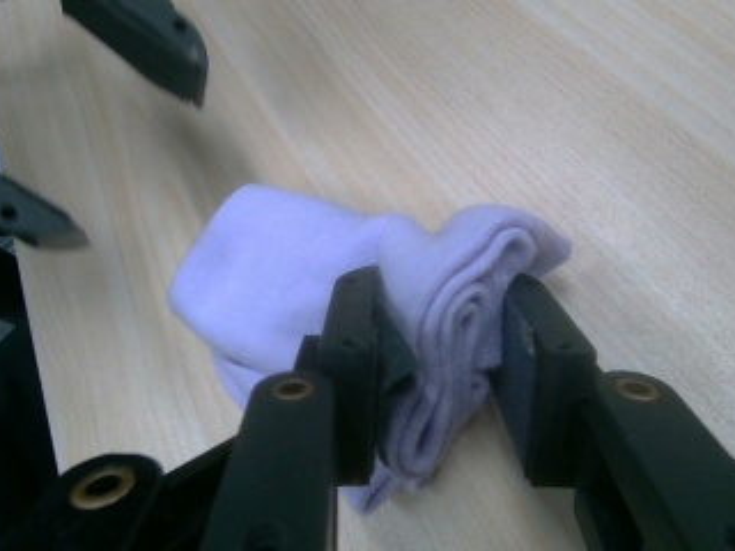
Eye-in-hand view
* **the spot at (345,111) compared to the spot at (387,292), nearer:** The spot at (387,292).
* **viewer distance to the spot at (472,253):** 8.3 cm.
* **the folded sock @ (416,285) depth from viewpoint:** 8.4 cm.
* **the spot at (182,175) observed depth:** 17.4 cm.
* **camera proximity the spot at (527,113) vs the spot at (380,414):** The spot at (380,414).
* **depth reading for the spot at (566,354):** 6.7 cm.
* **the spot at (527,113) → the folded sock @ (416,285) length:** 7.3 cm.
* **3D distance between the spot at (345,111) and the spot at (566,354):** 11.3 cm.
